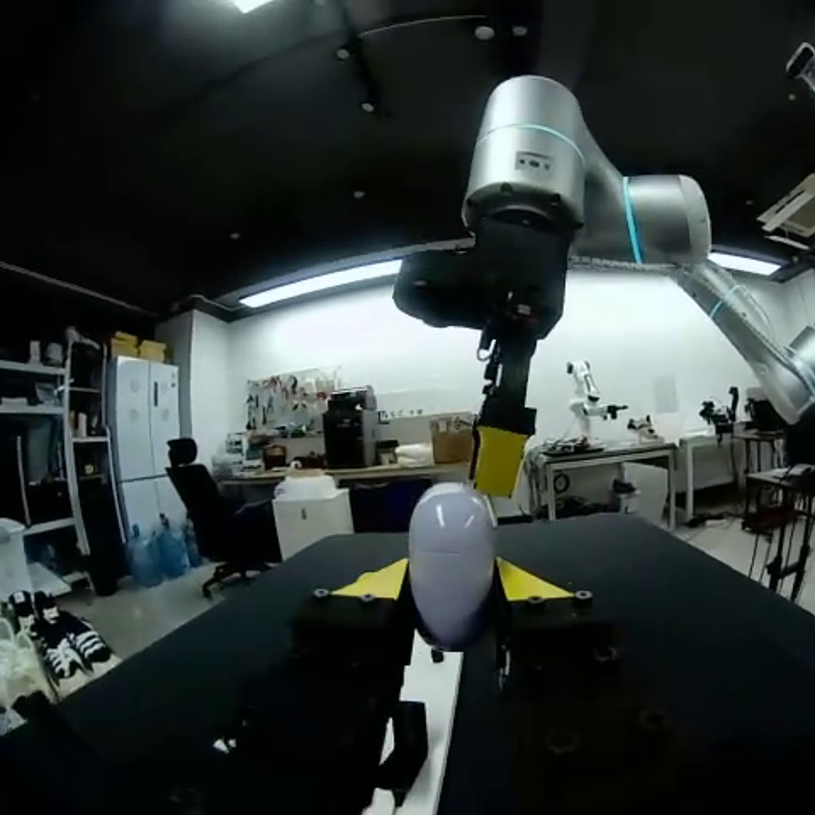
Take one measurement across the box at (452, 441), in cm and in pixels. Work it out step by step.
Physical size ≈ 31.4 cm
Edge pixels: (450, 419), (454, 463)
Apparent size = √((454 − 450)² + (463 − 419)²) = 44 px
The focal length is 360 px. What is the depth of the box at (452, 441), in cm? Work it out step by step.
Depth = focal length × physical size ÷ apparent size = 360 × 31.4 ÷ 44 = 256.9 cm
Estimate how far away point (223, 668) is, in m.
0.24
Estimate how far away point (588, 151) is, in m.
0.23
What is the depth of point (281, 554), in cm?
225.2
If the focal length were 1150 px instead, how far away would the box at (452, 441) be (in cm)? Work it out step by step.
Depth = focal length × physical size ÷ apparent size = 1150 × 31.4 ÷ 44 = 820.7 cm
